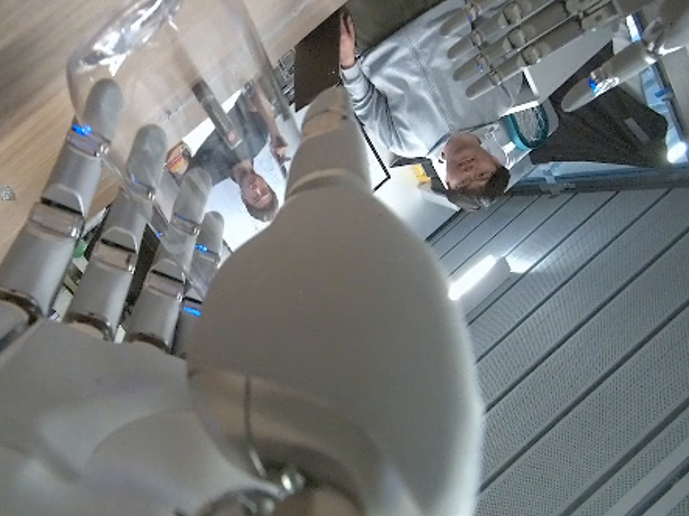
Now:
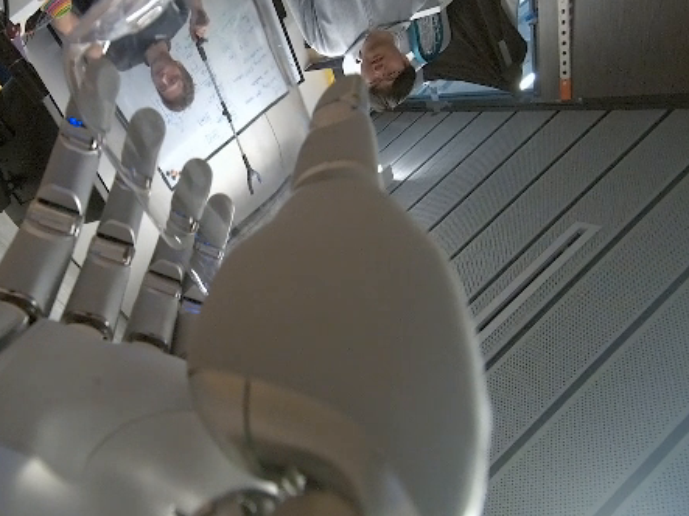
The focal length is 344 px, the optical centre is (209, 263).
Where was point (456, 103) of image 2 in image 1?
[581, 183]
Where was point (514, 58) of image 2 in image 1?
[651, 134]
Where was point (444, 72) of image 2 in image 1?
[557, 154]
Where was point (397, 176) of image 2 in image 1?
[515, 268]
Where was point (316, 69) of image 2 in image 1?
[400, 165]
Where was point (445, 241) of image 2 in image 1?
[599, 348]
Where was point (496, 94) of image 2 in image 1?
[636, 171]
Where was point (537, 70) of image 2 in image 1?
[688, 142]
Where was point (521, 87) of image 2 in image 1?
[670, 161]
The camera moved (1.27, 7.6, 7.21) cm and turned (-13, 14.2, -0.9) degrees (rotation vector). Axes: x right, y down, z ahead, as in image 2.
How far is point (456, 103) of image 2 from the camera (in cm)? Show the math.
In image 1: (581, 183)
Lens distortion: small, but non-square pixels can throw off triangulation
Depth by eye ≈ 230.6 cm
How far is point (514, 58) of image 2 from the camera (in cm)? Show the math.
In image 1: (651, 134)
Lens distortion: small, but non-square pixels can throw off triangulation
Depth by eye ≈ 187.4 cm
